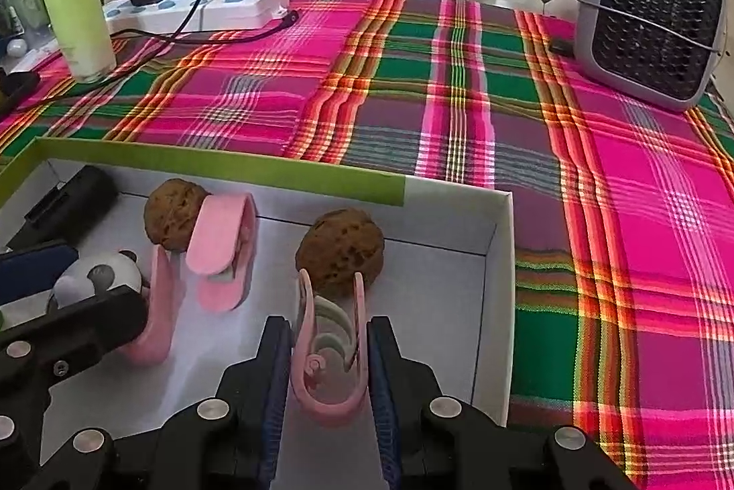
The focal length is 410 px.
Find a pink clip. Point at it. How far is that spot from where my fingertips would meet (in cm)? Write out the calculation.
Where the fingertips would meet: at (326, 339), depth ≈ 12.9 cm
Pink clip: at (219, 256), depth ≈ 13.7 cm
Forward = object depth − fingertip depth = 13.7 − 12.9 = 0.8 cm
Right of the fingertips ≈ -3.6 cm
Down from the fingertips ≈ -2.6 cm
Straight-line distance = √(forward² + right² + down²) = √(0.8² + (-3.6)² + (-2.6)²) = 4.5 cm
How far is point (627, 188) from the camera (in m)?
0.176
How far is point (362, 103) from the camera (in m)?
0.235
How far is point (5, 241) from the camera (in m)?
0.178
